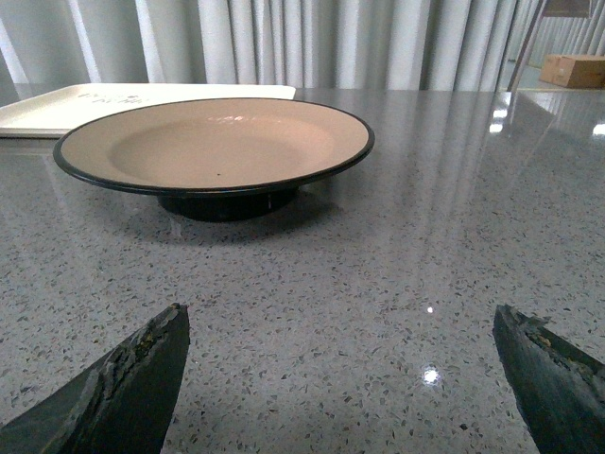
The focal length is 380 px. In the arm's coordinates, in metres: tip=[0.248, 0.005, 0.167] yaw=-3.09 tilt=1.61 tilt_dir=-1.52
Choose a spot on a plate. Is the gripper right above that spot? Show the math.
Plate: at (214, 142)
Spot straight below the gripper: (330, 443)
Offset right in the picture ≈ -0.091 m
Offset up in the picture ≈ 0.259 m
Picture right, in the arm's axes = (cos(yaw), sin(yaw)) = (cos(-3.09), sin(-3.09)) = (-0.999, -0.052)
Picture up, in the arm's axes = (-sin(yaw), cos(yaw)) = (0.052, -0.999)
Move = offset right × picture right + offset up × picture up = -0.091 × (-0.999, -0.052) + 0.259 × (0.052, -0.999) = (0.104, -0.254) m
New position = tip + move = (0.248, 0.005) + (0.104, -0.254) = (0.352, -0.249) m
Distance to move = √(0.104² + (-0.254)²) = 0.274 m
Lined up (within 0.02 m)? 0.274 ≥ 0.02, so no
